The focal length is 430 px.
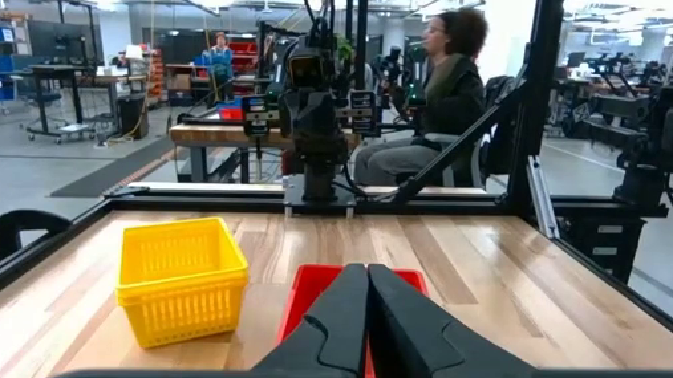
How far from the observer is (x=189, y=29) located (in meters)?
4.905

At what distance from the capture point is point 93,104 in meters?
5.384

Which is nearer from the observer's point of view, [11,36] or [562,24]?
[562,24]

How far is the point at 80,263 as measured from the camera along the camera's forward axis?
1.817ft

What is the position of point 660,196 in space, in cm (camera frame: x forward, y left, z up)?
(79.8, -60.4, -1.5)

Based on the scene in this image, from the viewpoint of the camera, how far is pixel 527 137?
0.754m

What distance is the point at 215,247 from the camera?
20.83 inches

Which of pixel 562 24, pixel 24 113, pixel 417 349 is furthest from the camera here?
pixel 24 113

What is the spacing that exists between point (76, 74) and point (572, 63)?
214.93 inches

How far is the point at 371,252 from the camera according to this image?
0.623 m

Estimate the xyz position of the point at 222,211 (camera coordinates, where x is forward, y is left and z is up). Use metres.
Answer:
(0.769, 0.205, -0.041)

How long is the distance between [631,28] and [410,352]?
563.4 cm

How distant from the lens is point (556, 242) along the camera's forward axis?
0.679 m

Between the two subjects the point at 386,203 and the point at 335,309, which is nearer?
the point at 335,309

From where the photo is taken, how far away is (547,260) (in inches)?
24.26

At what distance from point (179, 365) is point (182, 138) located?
4.870 feet

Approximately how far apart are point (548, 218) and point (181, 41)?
5018 mm

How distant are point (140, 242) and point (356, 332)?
1.587ft

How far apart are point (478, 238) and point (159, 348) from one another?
0.499 m

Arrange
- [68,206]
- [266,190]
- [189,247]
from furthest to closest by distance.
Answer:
[68,206]
[266,190]
[189,247]

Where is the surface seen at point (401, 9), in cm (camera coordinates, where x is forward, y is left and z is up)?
(457.9, -67.7, 186.7)

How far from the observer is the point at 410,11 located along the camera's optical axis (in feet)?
15.025

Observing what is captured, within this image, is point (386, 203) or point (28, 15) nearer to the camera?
point (386, 203)
